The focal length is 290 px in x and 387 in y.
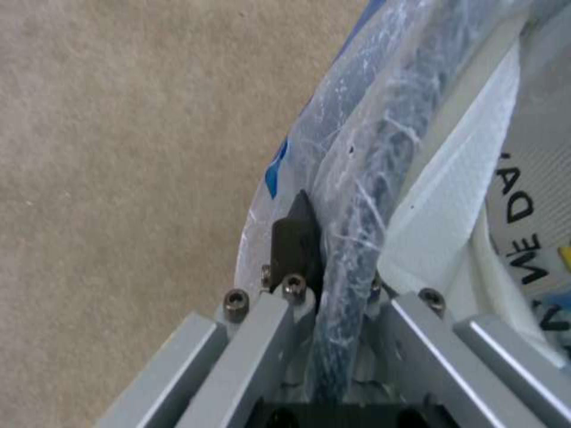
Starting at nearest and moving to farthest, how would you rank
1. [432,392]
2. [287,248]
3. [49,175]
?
[432,392] < [287,248] < [49,175]

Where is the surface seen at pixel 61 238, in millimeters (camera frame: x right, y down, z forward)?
(-313, 23, 400)

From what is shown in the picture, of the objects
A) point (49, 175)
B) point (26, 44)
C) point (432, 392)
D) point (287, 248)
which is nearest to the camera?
point (432, 392)

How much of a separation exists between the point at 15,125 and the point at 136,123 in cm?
17.4

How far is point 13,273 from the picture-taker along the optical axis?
0.382 metres

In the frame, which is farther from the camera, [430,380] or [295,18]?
[295,18]

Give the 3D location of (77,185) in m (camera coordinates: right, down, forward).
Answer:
(-0.305, -0.034, 0.420)

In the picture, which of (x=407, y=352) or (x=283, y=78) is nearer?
(x=407, y=352)

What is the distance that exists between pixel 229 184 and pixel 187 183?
0.064 m

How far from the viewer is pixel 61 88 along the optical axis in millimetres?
453

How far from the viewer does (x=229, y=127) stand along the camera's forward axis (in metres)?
0.469

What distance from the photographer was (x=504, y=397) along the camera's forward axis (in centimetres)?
6.0

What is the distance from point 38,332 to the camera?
0.369 m

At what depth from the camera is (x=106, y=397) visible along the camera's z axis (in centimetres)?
36.0

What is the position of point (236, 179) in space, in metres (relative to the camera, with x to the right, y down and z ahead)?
(-0.076, -0.043, 0.449)

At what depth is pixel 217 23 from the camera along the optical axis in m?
0.510

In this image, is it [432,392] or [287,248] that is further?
[287,248]

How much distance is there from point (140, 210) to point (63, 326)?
0.146 m

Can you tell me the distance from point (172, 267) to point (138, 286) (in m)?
0.048

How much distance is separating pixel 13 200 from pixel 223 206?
29.3 cm

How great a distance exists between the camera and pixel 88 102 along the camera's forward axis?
17.80 inches

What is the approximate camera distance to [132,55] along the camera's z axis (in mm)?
479

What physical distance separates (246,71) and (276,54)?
5.7 centimetres
